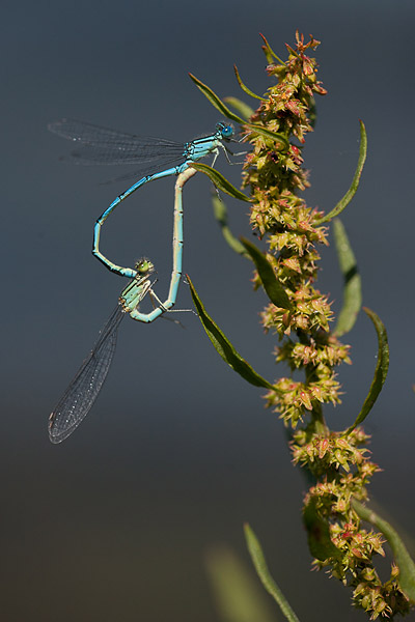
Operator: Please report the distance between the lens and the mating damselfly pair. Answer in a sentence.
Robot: It's about 12.1 cm away.
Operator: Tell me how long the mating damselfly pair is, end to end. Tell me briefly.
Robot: Around 4.4 cm, longest side.
